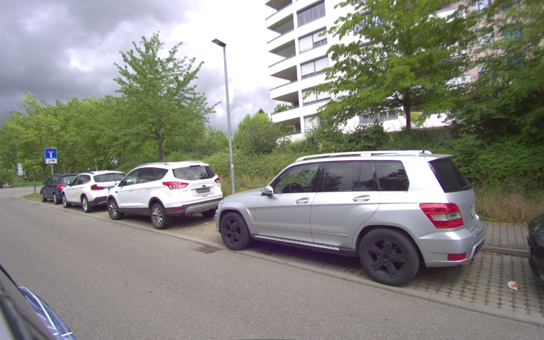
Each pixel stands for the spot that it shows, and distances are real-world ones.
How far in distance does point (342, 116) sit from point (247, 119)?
5286 cm

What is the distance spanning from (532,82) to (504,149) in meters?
1.63

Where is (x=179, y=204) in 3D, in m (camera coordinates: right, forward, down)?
(-2.14, 6.88, 0.84)

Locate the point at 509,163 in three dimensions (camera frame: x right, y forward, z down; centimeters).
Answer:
(640, 747, -13)

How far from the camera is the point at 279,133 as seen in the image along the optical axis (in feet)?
42.3

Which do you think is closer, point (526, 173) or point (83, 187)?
point (526, 173)

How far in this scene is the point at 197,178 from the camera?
23.7 feet

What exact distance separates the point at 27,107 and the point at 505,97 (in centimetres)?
2450

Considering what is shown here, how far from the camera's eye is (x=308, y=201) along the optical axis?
4122mm

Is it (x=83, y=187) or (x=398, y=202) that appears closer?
(x=398, y=202)

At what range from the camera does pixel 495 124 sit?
826 cm

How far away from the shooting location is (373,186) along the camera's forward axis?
367cm

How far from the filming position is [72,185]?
39.5 feet

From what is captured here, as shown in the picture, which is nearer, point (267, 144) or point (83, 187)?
point (83, 187)

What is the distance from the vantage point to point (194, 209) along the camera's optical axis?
281 inches

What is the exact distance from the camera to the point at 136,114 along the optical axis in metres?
17.2

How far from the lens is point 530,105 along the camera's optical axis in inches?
289

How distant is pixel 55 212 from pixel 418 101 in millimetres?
15230

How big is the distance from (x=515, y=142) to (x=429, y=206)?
19.9 ft

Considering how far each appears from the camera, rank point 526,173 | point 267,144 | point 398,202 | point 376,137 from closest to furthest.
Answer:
point 398,202
point 526,173
point 376,137
point 267,144

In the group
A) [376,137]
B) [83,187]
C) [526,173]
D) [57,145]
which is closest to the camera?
[526,173]

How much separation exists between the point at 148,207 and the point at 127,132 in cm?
1039

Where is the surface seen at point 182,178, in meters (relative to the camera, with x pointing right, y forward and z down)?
(-2.13, 7.04, 0.24)
